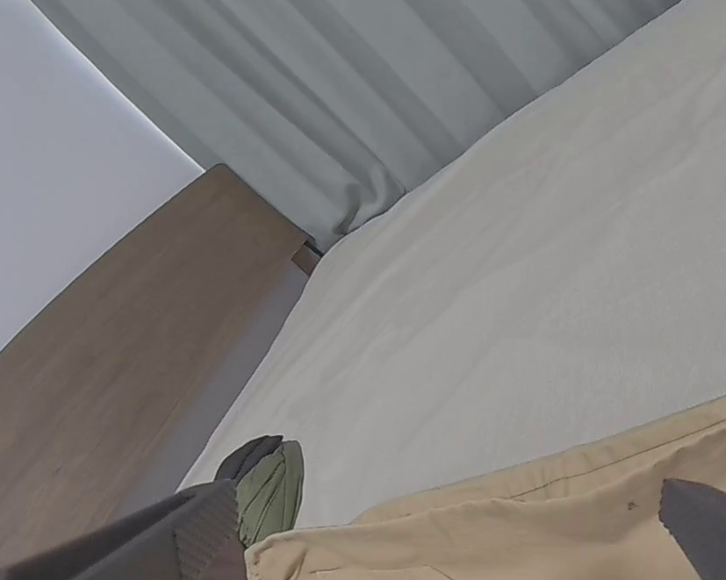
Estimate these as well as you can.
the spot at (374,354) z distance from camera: 0.65 metres
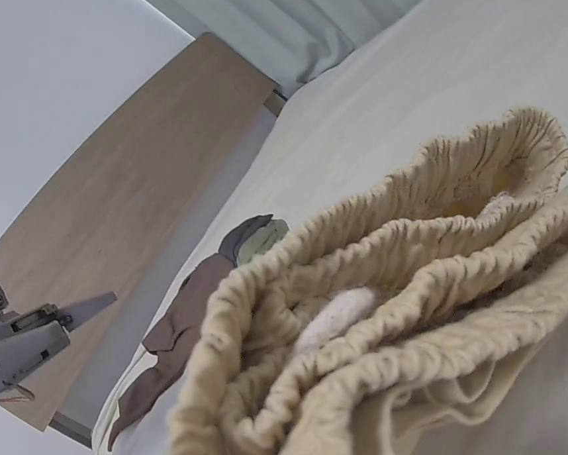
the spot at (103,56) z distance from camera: 1.13 metres
